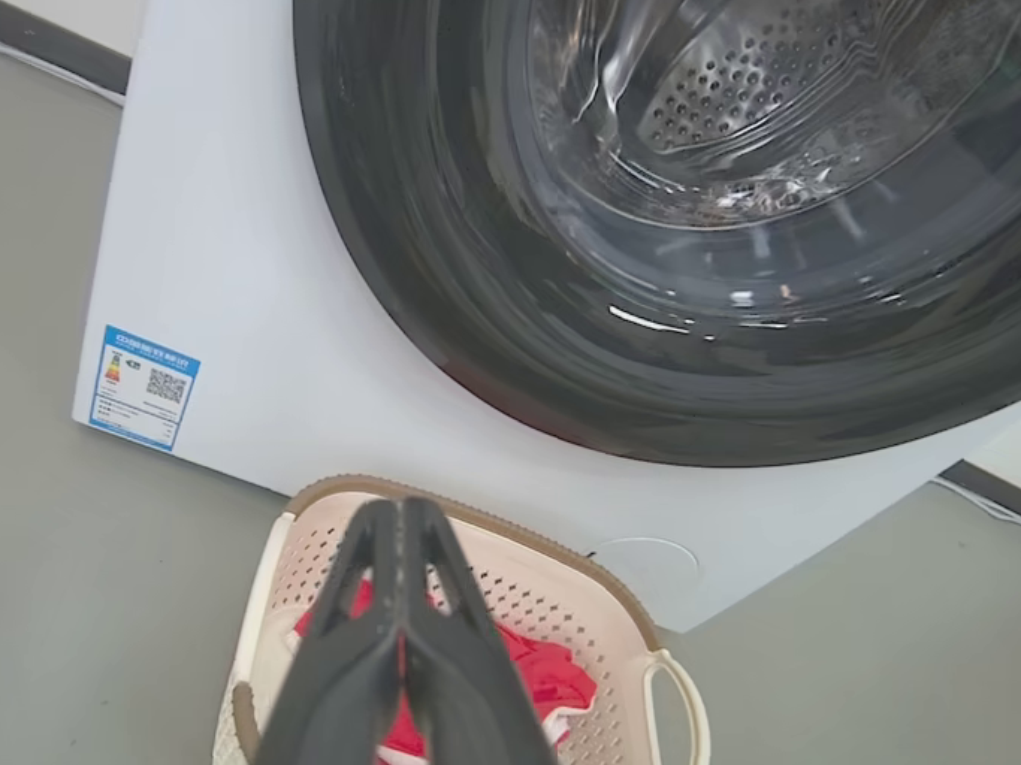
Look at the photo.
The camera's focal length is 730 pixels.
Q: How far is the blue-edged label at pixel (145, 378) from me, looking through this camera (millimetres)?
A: About 549 mm
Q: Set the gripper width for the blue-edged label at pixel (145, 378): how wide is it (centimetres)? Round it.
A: About 7 cm
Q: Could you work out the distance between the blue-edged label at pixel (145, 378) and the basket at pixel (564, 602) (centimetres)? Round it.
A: About 36 cm
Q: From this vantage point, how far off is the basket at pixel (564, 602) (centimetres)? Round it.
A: About 57 cm
